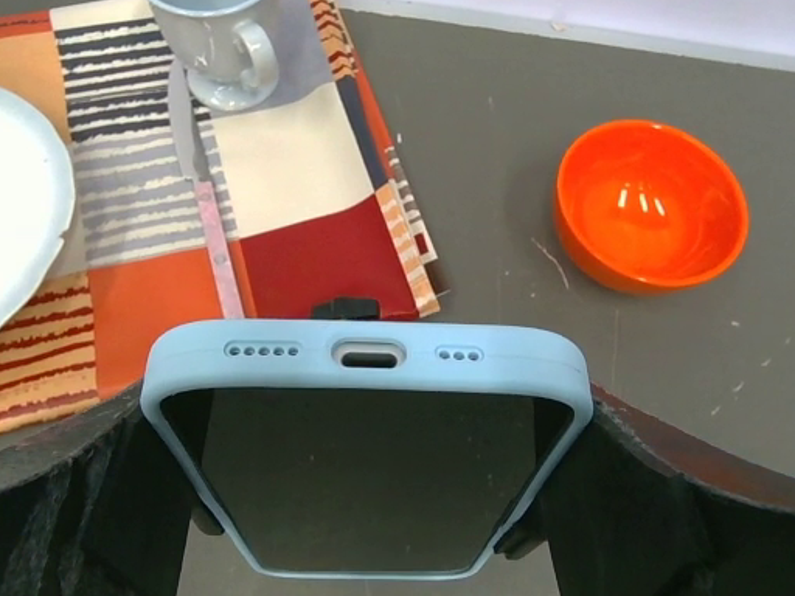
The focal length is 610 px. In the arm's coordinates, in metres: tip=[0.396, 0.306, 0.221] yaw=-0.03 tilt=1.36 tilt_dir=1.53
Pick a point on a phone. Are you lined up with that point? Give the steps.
Phone: pixel (365, 461)
Going straight down, the gripper lands at: (359, 491)
Gap right in the image ~ -0.002 m
Gap up in the image ~ -0.029 m, after correcting for the viewing angle (in raw pixels, the point is above the landing spot)
Image right, in the arm's axes = (cos(yaw), sin(yaw)) = (cos(-0.03), sin(-0.03)) = (1.000, -0.030)
Image up, in the arm's axes = (-sin(yaw), cos(yaw)) = (0.030, 1.000)
Move = gap right * image right + gap up * image up = -0.002 * (1.000, -0.030) + (-0.029) * (0.030, 1.000) = (-0.003, -0.029) m
Goal = tip + move = (0.396, 0.306) + (-0.003, -0.029) = (0.393, 0.277) m
Length of the move = sqrt((-0.003)**2 + (-0.029)**2) = 0.029 m
Lined up (within 0.02 m)? 0.029 >= 0.02, so no
